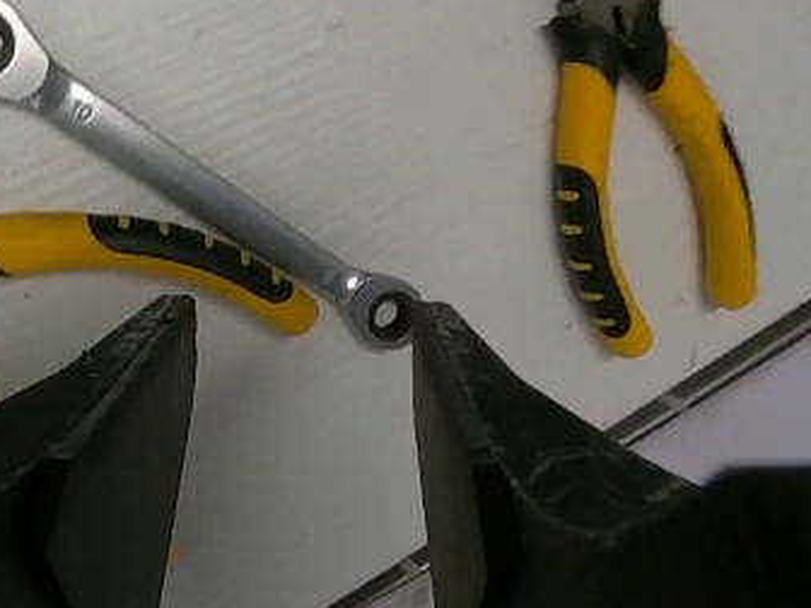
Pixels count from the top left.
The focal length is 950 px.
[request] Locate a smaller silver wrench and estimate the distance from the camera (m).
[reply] <148, 162>, 0.224 metres
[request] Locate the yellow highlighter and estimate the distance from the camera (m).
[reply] I can't spot any yellow highlighter.
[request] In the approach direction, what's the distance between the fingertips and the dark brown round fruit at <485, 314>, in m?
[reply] I'd need a view that shows the dark brown round fruit, and this one doesn't.
